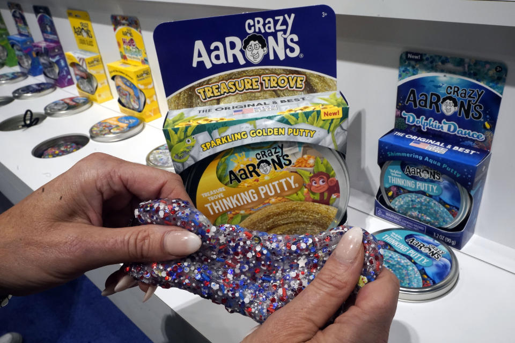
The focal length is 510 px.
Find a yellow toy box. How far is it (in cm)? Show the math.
Location: (133, 72)
Opposite edges: (122, 16), (142, 120)
Apparent span = sqrt((142 - 122)^2 + (120 - 16)^2) = 106 px
True span: about 15.2 cm
Depth = focal length * true span / apparent span = 510 * 15.2 / 106 = 73.1 cm
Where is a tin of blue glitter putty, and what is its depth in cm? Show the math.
Location: (418, 263)
Opposite edges: (377, 231), (450, 289)
Apparent span = sqrt((450 - 377)^2 + (289 - 231)^2) = 93 px
True span: about 8.0 cm
Depth = focal length * true span / apparent span = 510 * 8.0 / 93 = 43.9 cm
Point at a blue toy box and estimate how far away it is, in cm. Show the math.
Location: (439, 143)
Opposite edges: (423, 232), (455, 58)
Apparent span = sqrt((455 - 423)^2 + (232 - 58)^2) = 177 px
True span: about 15.3 cm
Depth = focal length * true span / apparent span = 510 * 15.3 / 177 = 44.1 cm
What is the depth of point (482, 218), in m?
0.468
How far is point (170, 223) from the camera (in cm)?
36.1
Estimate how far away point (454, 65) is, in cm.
42.2
